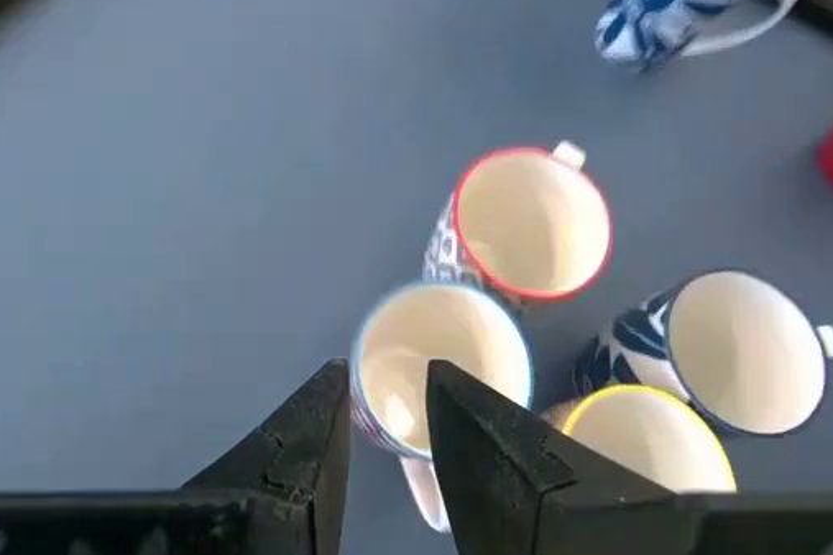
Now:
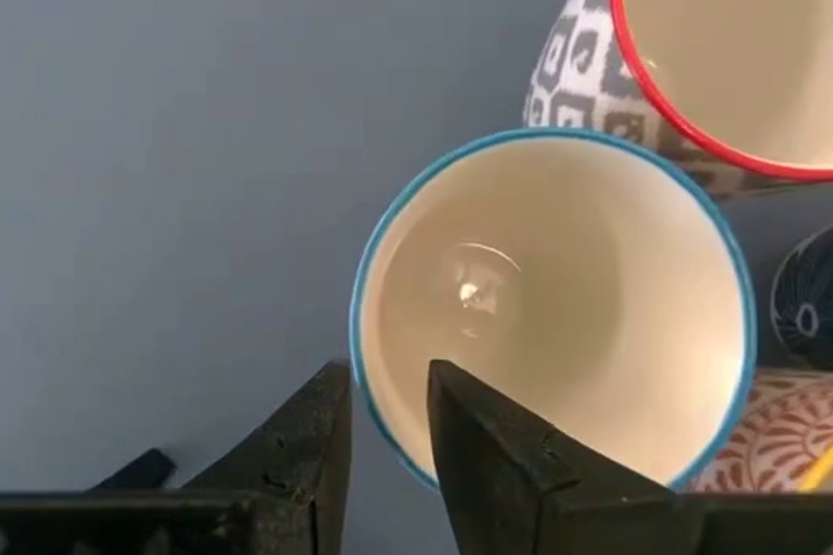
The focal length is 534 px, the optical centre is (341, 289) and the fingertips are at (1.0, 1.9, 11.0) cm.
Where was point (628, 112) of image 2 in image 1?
[469, 272]
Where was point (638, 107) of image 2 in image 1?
[472, 269]
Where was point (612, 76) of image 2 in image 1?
[459, 256]
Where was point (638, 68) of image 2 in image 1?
[468, 251]
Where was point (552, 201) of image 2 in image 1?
[437, 318]
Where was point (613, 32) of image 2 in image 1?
[456, 237]
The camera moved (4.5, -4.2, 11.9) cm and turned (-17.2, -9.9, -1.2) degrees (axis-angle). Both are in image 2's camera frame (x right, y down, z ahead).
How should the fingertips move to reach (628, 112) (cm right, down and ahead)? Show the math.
In image 1: (469, 272)
Lens distortion: small
Corrected for the turn = (469, 272) rotated by (17.2, 9.9, 1.2) degrees = (586, 102)
Shift in x = 586 - 628 = -42 px
Pixels from centre = 586 - 341 = 245 px
Depth = (focal length * move right - pixels from centre * move ahead) / shift = (534 * 4.5 - 245 * 11.9) / (-42) = (2403 - 2915.5) / (-42) = -512.5 / (-42) = 12.2 cm
Right of the camera = (x - centre x) * depth / focal length = (628 - 341) * 12.2 / 534 = 6.6 cm
Down from the camera = (y - centre y) * depth / focal length = (112 - 289) * 12.2 / 534 = -4.0 cm
Offset = (right, down, depth) - fingertips = (6.6, -4.0, 12.2) - (1.0, 1.9, 11.0) = (5.6, -5.9, 1.2) cm
Between the fingers? no
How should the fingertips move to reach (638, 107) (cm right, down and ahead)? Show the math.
In image 1: (472, 269)
Lens distortion: small
Corrected for the turn = (472, 269) rotated by (17.2, 9.9, 1.2) degrees = (590, 99)
Shift in x = 590 - 638 = -48 px
Pixels from centre = 590 - 341 = 249 px
Depth = (focal length * move right - pixels from centre * move ahead) / shift = (534 * 4.5 - 249 * 11.9) / (-48) = (2403 - 2963.1) / (-48) = -560.1 / (-48) = 11.7 cm
Right of the camera = (x - centre x) * depth / focal length = (638 - 341) * 11.7 / 534 = 6.5 cm
Down from the camera = (y - centre y) * depth / focal length = (107 - 289) * 11.7 / 534 = -4.0 cm
Offset = (right, down, depth) - fingertips = (6.5, -4.0, 11.7) - (1.0, 1.9, 11.0) = (5.5, -5.9, 0.7) cm
Between the fingers? no
